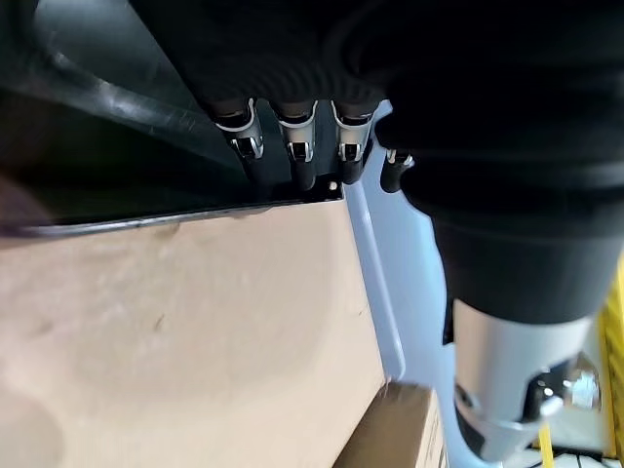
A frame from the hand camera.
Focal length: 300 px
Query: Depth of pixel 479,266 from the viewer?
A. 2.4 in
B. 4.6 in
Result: A
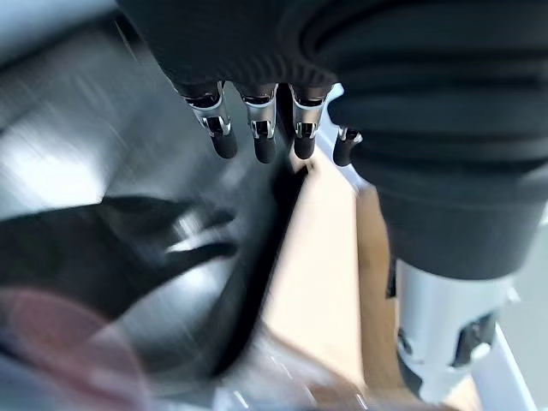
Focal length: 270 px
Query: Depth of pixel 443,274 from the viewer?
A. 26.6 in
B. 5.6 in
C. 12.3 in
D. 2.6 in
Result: D
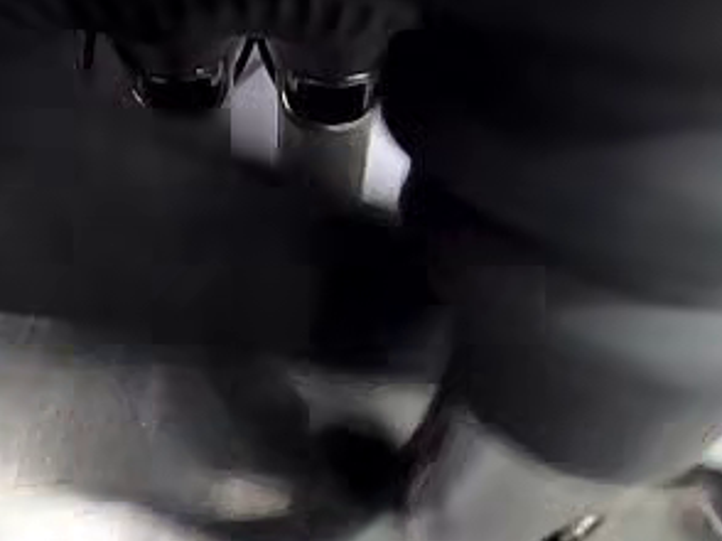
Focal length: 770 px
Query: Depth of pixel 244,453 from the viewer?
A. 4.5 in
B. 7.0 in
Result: A
